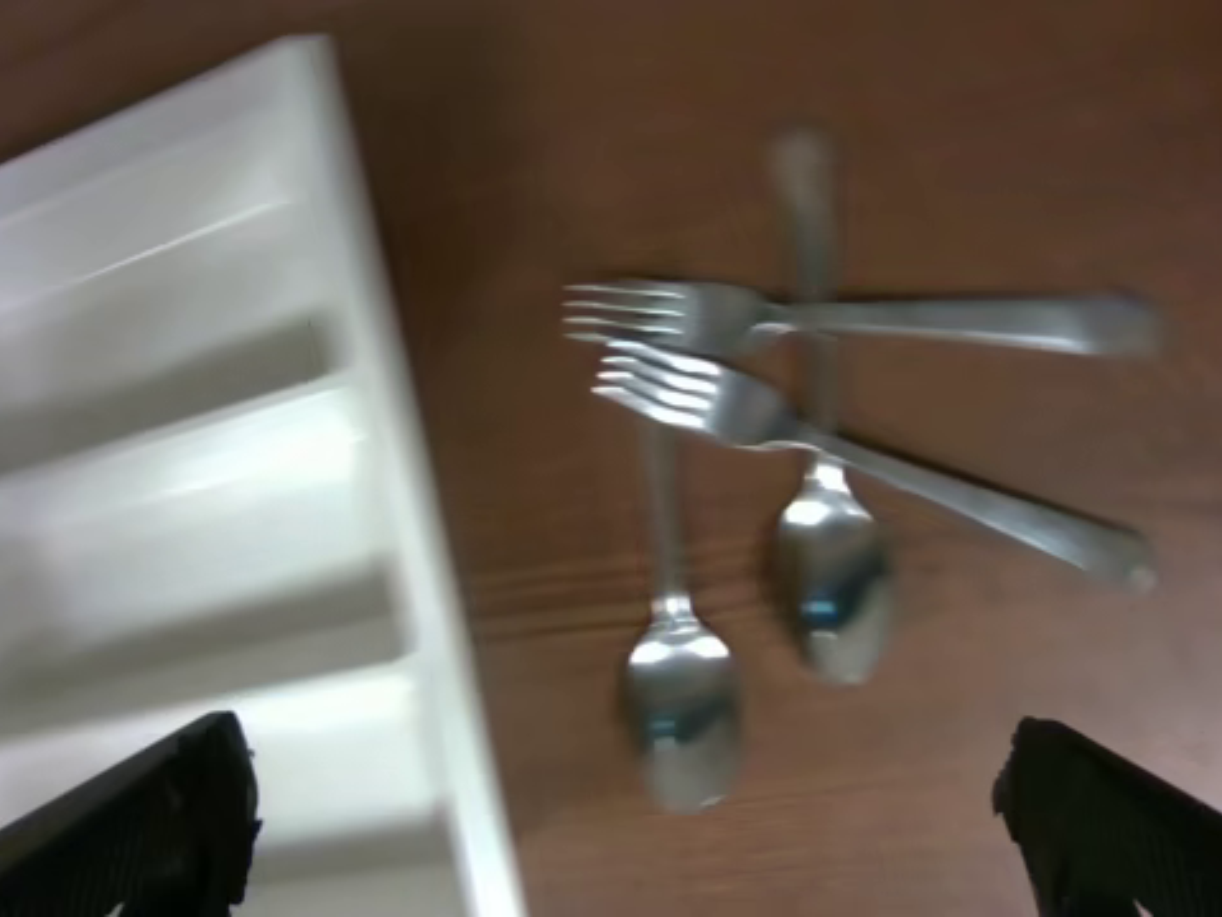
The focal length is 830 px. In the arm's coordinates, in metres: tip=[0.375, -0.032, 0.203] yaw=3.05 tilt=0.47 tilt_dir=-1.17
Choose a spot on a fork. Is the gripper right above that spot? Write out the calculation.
Fork: pixel (681, 390)
Going straight down, the gripper lands at: (762, 542)
Gap right in the picture ≈ -0.030 m
Gap up in the picture ≈ 0.054 m
Picture right, in the arm's axes = (cos(yaw), sin(yaw)) = (cos(3.05), sin(3.05)) = (-0.996, 0.091)
Picture up, in the arm's axes = (-sin(yaw), cos(yaw)) = (-0.091, -0.996)
Move = gap right * picture right + gap up * picture up = -0.030 * (-0.996, 0.091) + 0.054 * (-0.091, -0.996) = (0.025, -0.057) m
Goal = tip + move = (0.375, -0.032) + (0.025, -0.057) = (0.400, -0.089) m
Length of the move = sqrt(0.025^2 + (-0.057)^2) = 0.062 m
Lined up (within 0.02 m)? 0.062 >= 0.02, so no
